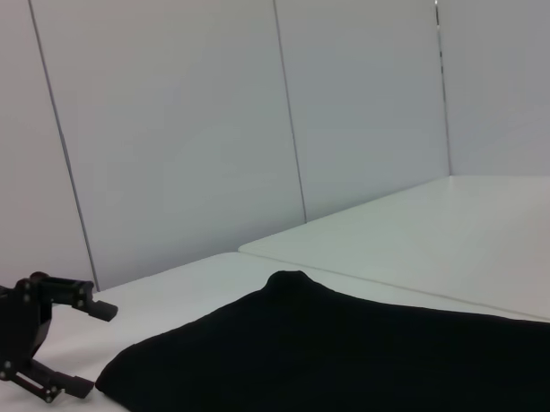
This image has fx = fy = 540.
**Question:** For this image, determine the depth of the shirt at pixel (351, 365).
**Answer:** 17.7 in

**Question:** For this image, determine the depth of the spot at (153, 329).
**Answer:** 24.2 in

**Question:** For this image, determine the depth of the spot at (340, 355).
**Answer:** 18.6 in

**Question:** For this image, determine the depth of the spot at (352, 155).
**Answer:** 42.8 in

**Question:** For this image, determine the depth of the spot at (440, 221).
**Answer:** 34.2 in

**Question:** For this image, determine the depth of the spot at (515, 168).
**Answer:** 43.5 in

